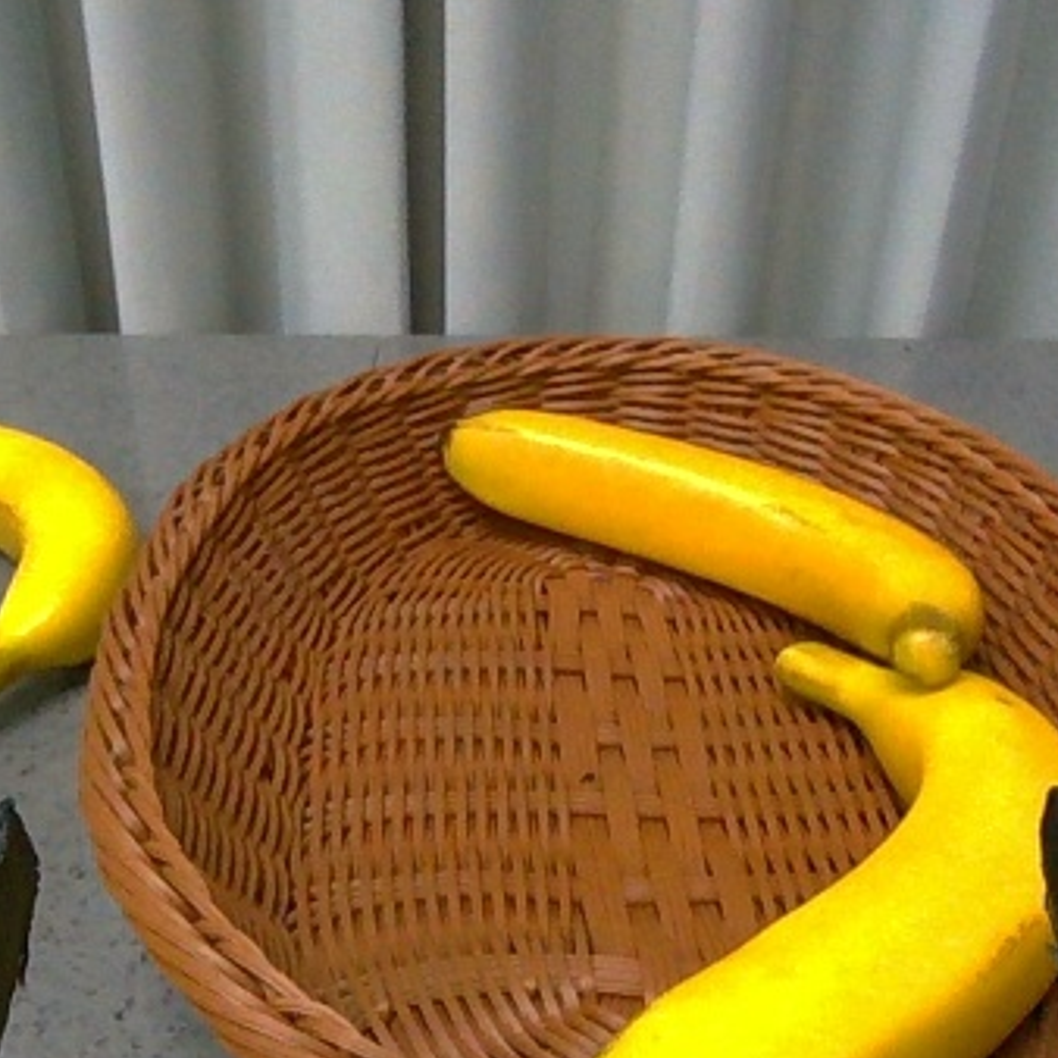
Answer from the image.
Operator: If this photo were flipped vertically, which side would the yellow banana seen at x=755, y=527 be on, right or left?
Robot: right
Operator: Which side should I shove the yellow banana from, left or right, so it slides out of the frame across the more distant side edge?
Robot: right
